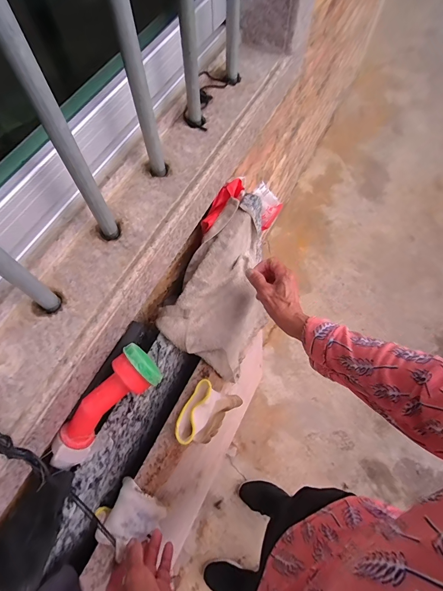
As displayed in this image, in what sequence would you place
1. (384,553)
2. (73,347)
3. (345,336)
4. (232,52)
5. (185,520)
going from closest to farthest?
(384,553) < (73,347) < (345,336) < (232,52) < (185,520)

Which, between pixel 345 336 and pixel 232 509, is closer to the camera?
pixel 345 336

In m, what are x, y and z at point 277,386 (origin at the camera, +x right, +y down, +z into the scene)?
(0.209, 0.335, 1.180)

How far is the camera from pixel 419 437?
0.340 meters

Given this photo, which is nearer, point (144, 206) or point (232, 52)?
point (144, 206)

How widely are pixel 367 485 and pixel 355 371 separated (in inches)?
36.36

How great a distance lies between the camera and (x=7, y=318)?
14.54 inches

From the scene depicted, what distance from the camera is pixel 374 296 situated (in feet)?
4.488

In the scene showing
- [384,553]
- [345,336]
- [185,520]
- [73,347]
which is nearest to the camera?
[384,553]

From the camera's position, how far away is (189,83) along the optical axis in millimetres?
454

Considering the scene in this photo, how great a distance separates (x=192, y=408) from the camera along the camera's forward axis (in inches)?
18.55

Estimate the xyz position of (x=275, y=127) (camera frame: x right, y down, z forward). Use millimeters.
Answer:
(136, -421, 796)

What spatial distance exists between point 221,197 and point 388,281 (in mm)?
1077

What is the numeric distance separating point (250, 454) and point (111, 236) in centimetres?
95.1

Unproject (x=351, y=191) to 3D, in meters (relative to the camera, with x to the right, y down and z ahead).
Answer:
(0.654, -0.525, 1.603)

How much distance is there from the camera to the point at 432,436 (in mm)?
322

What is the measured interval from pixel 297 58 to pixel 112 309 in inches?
23.83

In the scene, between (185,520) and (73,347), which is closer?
(73,347)

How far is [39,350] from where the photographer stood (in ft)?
1.181

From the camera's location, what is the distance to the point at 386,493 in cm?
104.1

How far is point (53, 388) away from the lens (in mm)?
347

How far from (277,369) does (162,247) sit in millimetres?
882

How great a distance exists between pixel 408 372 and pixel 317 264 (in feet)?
3.675
